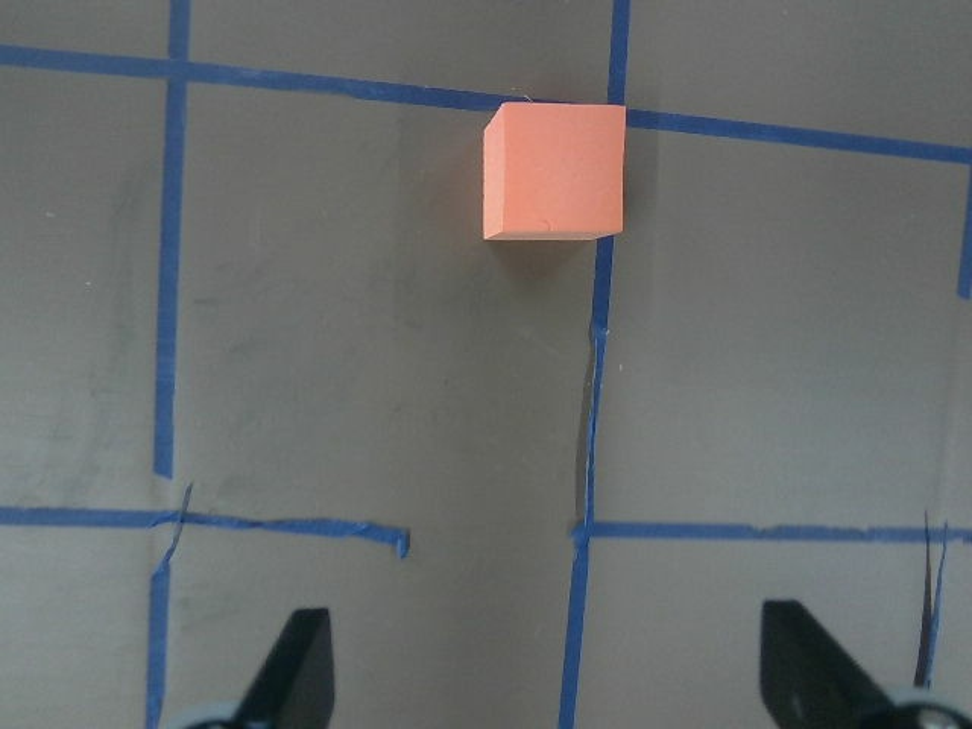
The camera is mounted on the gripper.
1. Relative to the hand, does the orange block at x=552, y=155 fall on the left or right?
right
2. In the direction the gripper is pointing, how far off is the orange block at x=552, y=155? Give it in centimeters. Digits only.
19.4
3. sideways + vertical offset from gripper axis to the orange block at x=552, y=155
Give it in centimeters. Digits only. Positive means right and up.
(1.6, 14.0)
